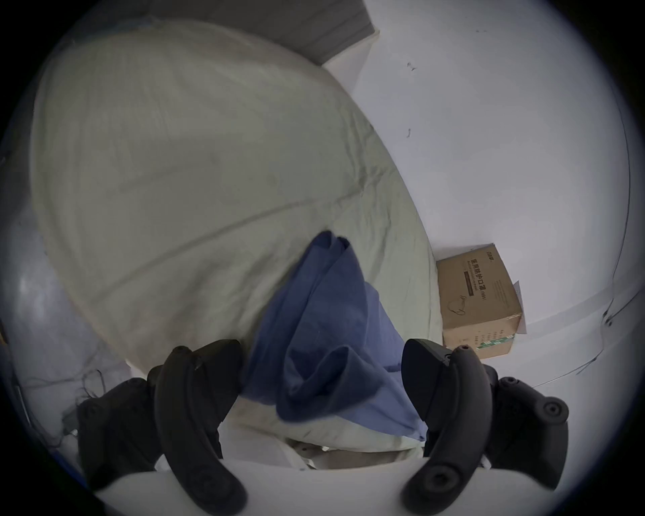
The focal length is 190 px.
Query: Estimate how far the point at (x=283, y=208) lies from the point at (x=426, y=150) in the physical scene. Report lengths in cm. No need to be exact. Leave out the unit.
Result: 107
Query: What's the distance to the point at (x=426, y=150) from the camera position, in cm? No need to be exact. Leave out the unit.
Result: 85
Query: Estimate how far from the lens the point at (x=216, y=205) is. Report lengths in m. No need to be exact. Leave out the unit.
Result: 0.11
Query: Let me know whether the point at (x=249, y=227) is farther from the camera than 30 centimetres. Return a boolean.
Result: false
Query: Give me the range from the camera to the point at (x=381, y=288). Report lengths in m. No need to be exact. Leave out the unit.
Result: 0.29
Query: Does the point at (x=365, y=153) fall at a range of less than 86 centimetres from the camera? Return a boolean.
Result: true
